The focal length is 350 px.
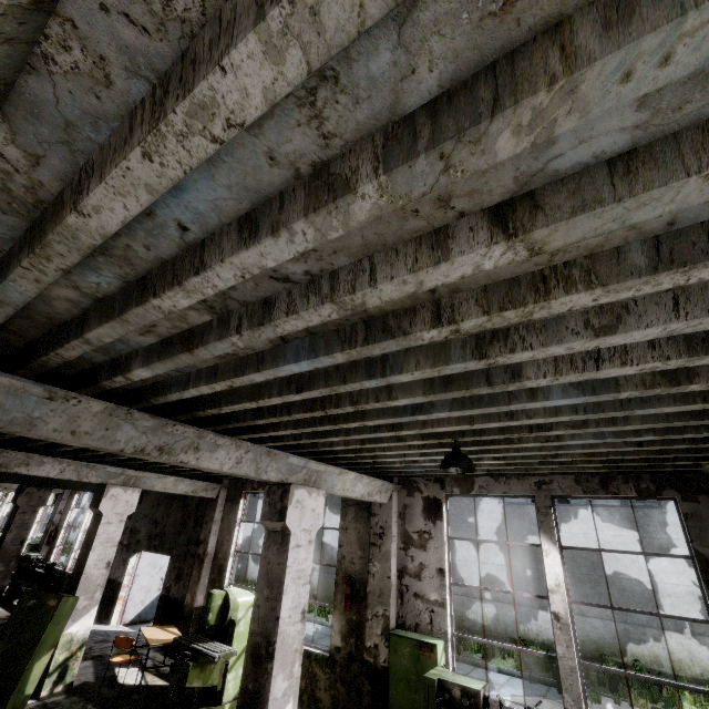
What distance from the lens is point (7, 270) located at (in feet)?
6.46

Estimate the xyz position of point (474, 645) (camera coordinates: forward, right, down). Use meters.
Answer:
(12.00, 4.07, 9.84)

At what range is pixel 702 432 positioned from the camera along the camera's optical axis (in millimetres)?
3582

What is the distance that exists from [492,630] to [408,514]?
10.7 m

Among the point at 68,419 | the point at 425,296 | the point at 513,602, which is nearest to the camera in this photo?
the point at 425,296

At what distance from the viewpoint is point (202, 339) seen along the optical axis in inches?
102

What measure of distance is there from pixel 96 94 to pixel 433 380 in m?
2.73

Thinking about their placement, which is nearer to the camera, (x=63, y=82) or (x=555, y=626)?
(x=63, y=82)

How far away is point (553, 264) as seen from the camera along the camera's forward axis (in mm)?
1797

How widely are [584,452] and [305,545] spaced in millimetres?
4218

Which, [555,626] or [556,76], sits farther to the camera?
[555,626]

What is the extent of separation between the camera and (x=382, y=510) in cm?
768

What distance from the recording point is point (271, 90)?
1014mm

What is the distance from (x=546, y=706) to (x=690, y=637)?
6.46 m

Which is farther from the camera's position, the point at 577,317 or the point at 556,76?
the point at 577,317

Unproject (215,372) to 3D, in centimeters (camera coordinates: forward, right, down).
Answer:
(326, -128, 17)

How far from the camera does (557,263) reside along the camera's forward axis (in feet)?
5.87

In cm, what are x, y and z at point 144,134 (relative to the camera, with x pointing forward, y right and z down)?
(118, -70, -73)

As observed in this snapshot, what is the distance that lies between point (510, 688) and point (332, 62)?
43.9 ft

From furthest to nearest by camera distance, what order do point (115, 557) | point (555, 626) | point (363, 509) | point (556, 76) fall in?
point (115, 557)
point (363, 509)
point (555, 626)
point (556, 76)

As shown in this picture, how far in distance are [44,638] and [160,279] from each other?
916 cm

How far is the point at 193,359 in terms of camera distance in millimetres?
2793

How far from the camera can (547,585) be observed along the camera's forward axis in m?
5.81
